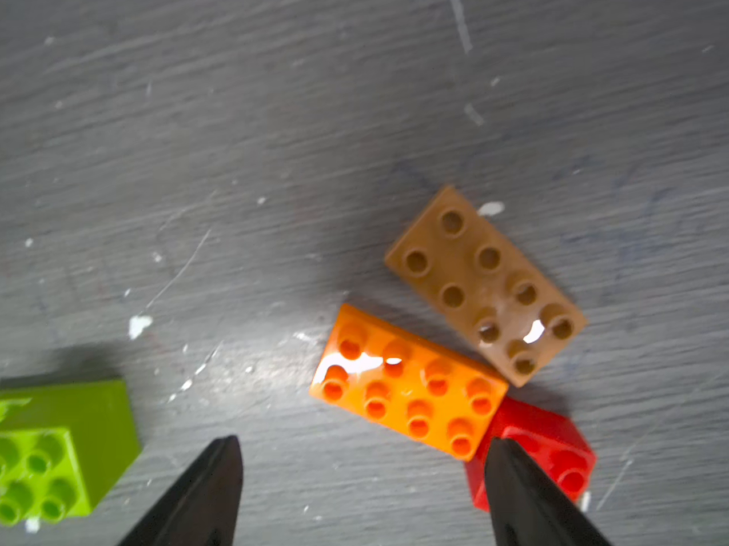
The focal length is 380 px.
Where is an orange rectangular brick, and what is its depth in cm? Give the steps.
Pixel: (388, 376)
Opposite edges: (326, 348), (489, 421)
Size in the image = sqrt((489 - 326)^2 + (421 - 348)^2) = 179 px
True size: about 5.9 cm
Depth = focal length * true size / size in the image = 380 * 5.9 / 179 = 12.5 cm
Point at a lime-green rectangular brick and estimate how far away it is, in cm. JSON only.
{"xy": [53, 442], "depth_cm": 12.5}
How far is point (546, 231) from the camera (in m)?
0.13
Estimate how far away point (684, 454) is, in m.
0.14
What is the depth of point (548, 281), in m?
0.12
